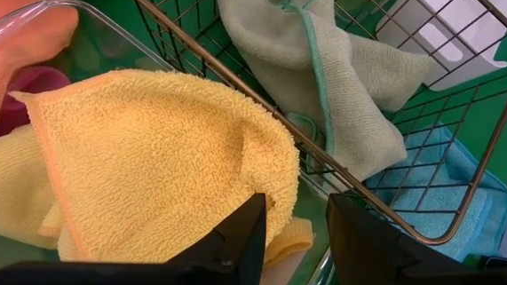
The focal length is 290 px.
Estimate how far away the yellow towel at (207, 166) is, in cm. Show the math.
Physical size ≈ 12.6 cm
Edge pixels: (46, 166), (297, 166)
Apparent size = 297 − 46 = 251 px
Depth = focal length × physical size ÷ apparent size = 290 × 12.6 ÷ 251 = 14.6 cm
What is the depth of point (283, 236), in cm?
19.3
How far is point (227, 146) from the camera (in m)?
0.149
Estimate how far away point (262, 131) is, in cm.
14.9
